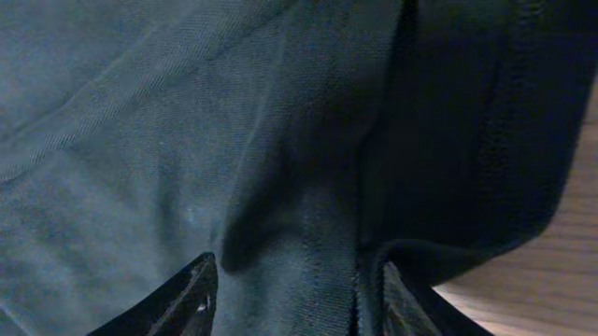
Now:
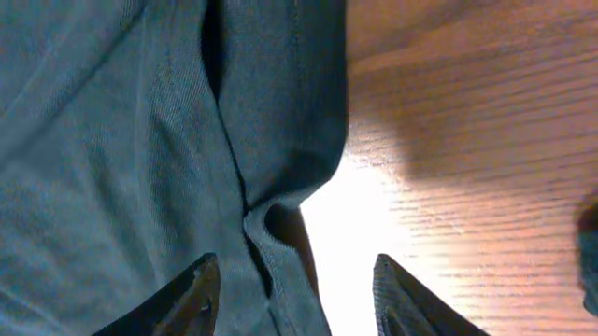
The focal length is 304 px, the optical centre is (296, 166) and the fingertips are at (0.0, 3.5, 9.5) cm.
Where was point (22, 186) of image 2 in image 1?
[61, 183]
